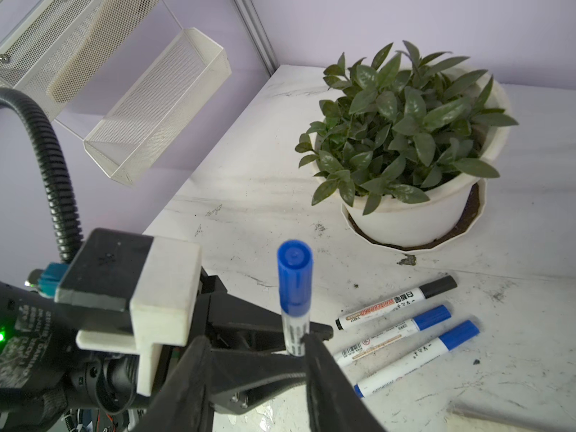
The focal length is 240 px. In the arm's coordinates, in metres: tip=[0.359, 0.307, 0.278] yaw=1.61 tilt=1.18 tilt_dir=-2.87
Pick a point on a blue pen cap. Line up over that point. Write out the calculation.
Blue pen cap: pixel (436, 315)
Going straight down, the gripper lands at: (300, 364)
Gap right in the picture ≈ 0.092 m
Gap up in the picture ≈ 0.052 m
Picture right, in the arm's axes = (cos(yaw), sin(yaw)) = (cos(1.61), sin(1.61)) = (-0.039, 0.999)
Picture up, in the arm's axes = (-sin(yaw), cos(yaw)) = (-0.999, -0.039)
Move = gap right × picture right + gap up × picture up = 0.092 × (-0.039, 0.999) + 0.052 × (-0.999, -0.039) = (-0.056, 0.090) m
Target = tip + move = (0.359, 0.307) + (-0.056, 0.090) = (0.303, 0.397) m
Length of the move = √((-0.056)² + 0.090²) = 0.106 m
Lined up before the move (within 0.02 m)? 0.106 ≥ 0.02, so no
